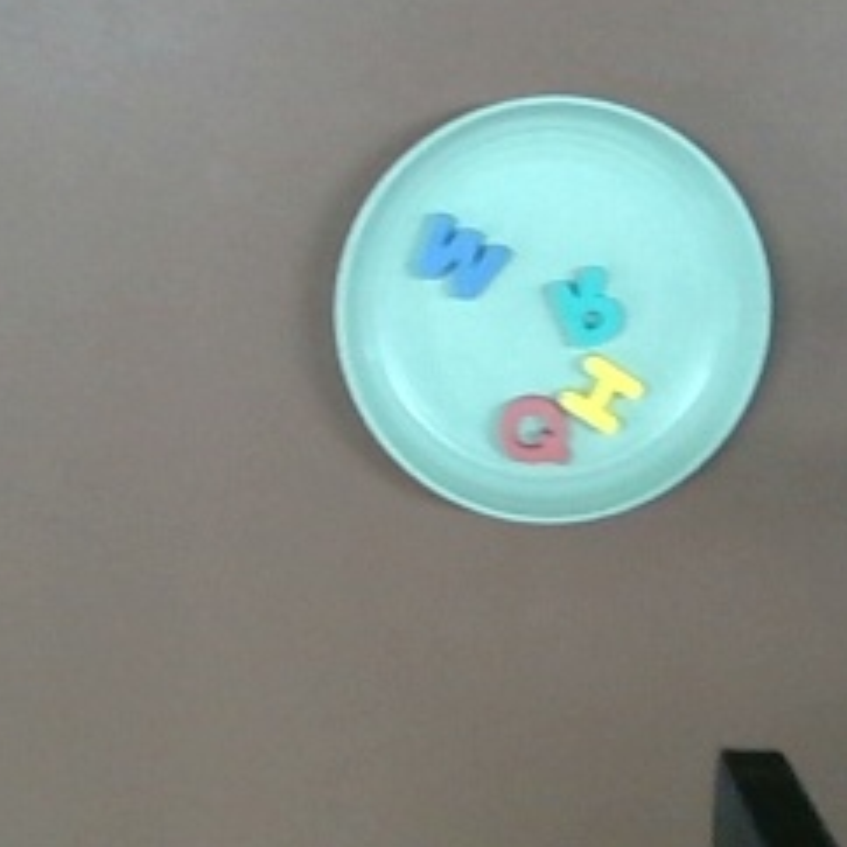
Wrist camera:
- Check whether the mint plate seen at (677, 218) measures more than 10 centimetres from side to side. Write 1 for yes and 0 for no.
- 1
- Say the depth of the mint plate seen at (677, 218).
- 63.7 centimetres.
